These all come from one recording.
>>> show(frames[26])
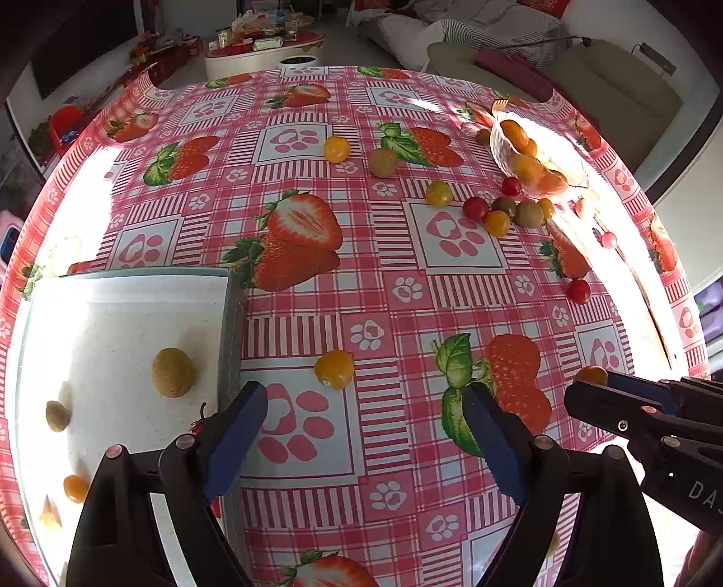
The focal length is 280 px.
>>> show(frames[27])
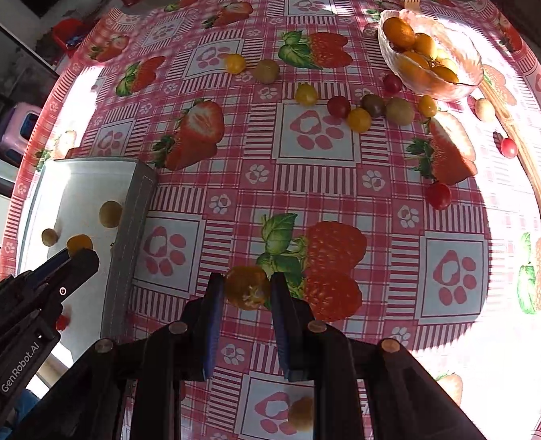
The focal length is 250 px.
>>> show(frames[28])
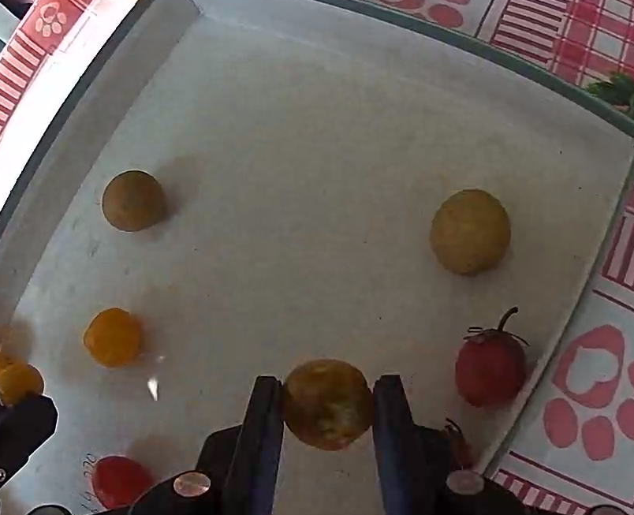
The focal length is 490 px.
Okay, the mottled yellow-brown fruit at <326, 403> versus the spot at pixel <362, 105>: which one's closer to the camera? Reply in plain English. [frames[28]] The nearer to the camera, of the mottled yellow-brown fruit at <326, 403> and the spot at pixel <362, 105>, is the mottled yellow-brown fruit at <326, 403>.
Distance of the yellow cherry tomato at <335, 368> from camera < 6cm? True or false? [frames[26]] false
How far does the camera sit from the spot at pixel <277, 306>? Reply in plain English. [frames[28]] The distance from the camera to the spot at pixel <277, 306> is 16.9cm.
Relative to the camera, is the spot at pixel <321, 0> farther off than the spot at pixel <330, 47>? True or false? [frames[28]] false
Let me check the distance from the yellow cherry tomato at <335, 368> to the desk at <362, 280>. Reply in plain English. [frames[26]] The estimated distance from the desk at <362, 280> to the yellow cherry tomato at <335, 368> is 6.0cm.
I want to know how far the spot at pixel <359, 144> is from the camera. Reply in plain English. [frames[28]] Seen from the camera, the spot at pixel <359, 144> lies at a depth of 17.7cm.
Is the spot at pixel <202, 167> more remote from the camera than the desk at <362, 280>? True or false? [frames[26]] true
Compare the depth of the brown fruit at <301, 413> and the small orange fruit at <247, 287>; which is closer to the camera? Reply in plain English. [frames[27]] In the comparison between the brown fruit at <301, 413> and the small orange fruit at <247, 287>, the closer to the camera is the small orange fruit.
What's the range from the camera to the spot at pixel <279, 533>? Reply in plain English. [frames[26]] From where the picture was taken, the spot at pixel <279, 533> is about 10.8cm away.
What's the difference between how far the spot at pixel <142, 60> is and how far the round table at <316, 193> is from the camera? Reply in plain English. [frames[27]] From the camera, the spot at pixel <142, 60> is more distant than the round table at <316, 193> by 10.1cm.
